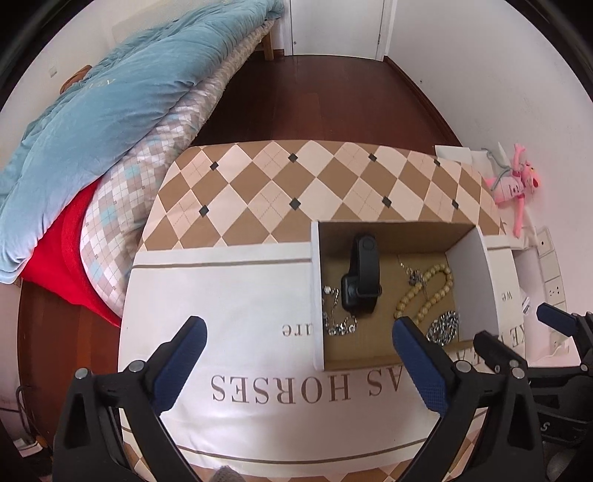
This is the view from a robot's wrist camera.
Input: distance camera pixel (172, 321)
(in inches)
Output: 8.9 in or so.
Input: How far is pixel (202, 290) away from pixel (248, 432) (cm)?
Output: It comes to 16.7 cm.
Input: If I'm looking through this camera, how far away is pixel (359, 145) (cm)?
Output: Roughly 32.7 cm from the viewpoint.
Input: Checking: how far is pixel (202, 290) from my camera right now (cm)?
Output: Close to 24.1 cm.
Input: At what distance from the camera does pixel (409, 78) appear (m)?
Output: About 1.223 m from the camera.
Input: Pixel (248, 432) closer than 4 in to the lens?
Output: No
